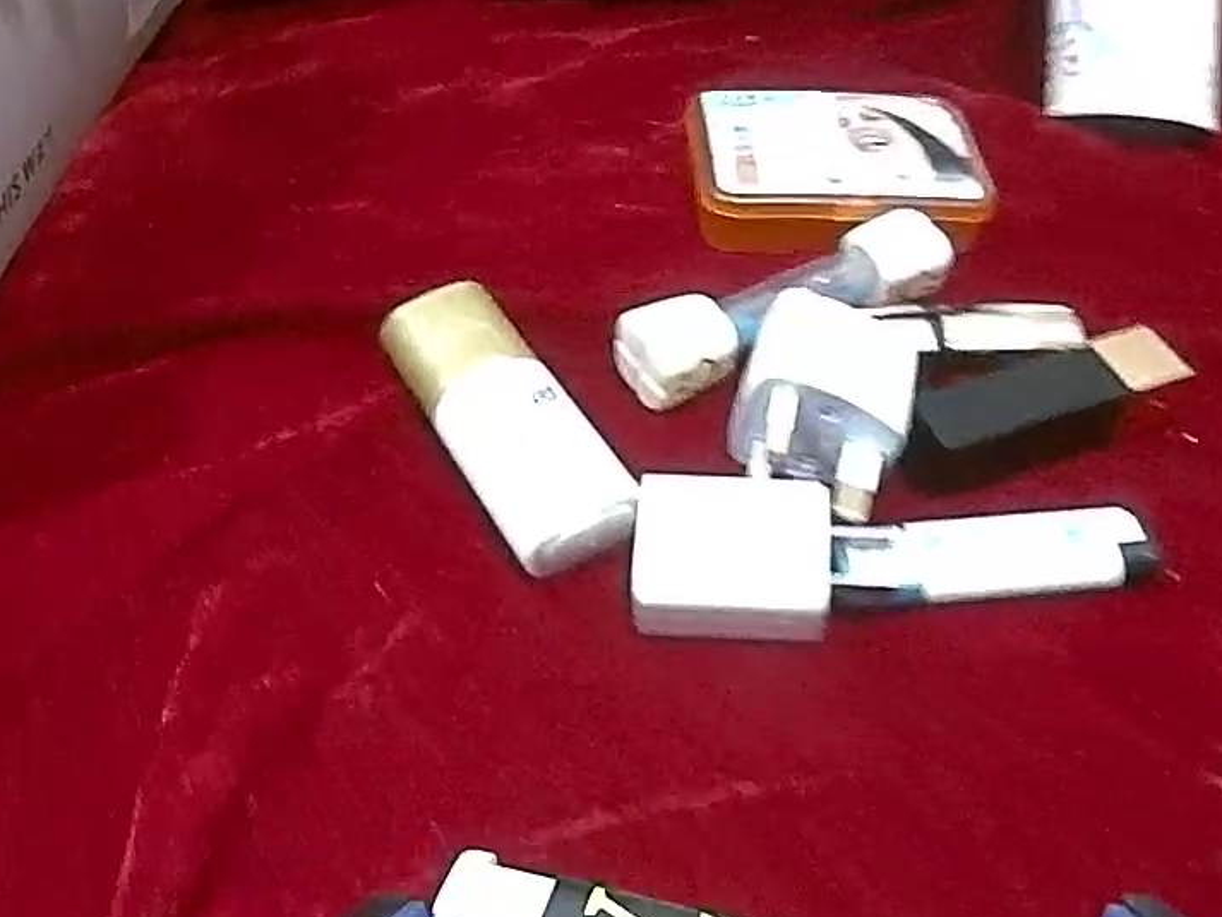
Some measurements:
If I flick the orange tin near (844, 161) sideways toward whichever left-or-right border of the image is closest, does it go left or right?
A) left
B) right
B) right

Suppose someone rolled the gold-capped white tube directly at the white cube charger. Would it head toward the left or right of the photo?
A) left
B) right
B) right

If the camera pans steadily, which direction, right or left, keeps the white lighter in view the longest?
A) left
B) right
B) right

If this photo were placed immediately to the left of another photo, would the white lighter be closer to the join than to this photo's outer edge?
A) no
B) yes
B) yes

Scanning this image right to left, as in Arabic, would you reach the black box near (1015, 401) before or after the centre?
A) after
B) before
B) before

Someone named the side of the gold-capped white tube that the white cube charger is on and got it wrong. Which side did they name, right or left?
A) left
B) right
A) left

